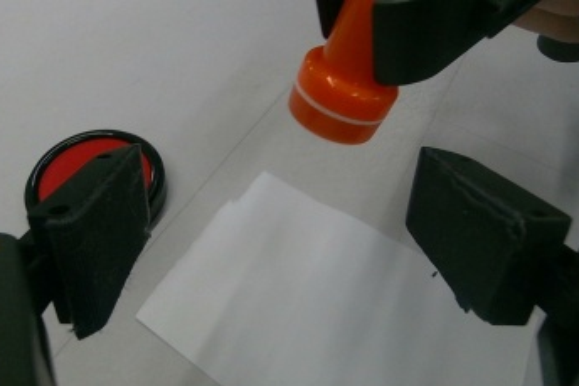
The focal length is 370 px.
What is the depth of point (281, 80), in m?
0.252
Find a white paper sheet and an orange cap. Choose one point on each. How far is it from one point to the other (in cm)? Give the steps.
White paper sheet: pixel (305, 307), depth ≈ 16.8 cm
Orange cap: pixel (339, 101), depth ≈ 8.8 cm
Offset across the image ≈ 7.3 cm
Depth offset = 16.8 − 8.8 = 8.0 cm
Distance = √(offset across the image² + depth offset²) = √(7.3² + 8.0²) = 10.8 cm
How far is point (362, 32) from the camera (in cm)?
7.8
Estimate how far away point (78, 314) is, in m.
0.072
